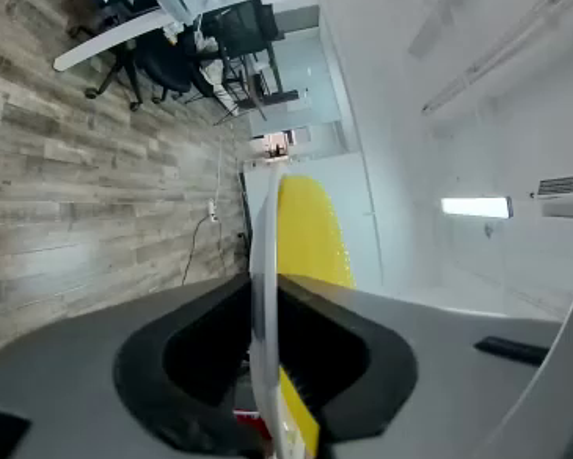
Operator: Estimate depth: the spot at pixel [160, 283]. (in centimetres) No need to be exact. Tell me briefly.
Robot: The spot at pixel [160, 283] is at a depth of 158 centimetres.
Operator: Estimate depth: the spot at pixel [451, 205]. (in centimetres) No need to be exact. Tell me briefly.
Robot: The spot at pixel [451, 205] is at a depth of 260 centimetres.
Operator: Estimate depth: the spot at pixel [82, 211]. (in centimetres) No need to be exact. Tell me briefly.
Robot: The spot at pixel [82, 211] is at a depth of 92 centimetres.
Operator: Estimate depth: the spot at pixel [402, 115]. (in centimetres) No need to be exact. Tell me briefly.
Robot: The spot at pixel [402, 115] is at a depth of 356 centimetres.
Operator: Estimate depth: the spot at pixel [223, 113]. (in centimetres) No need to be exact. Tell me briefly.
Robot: The spot at pixel [223, 113] is at a depth of 328 centimetres.
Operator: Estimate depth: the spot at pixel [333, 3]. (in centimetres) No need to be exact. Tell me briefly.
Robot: The spot at pixel [333, 3] is at a depth of 330 centimetres.
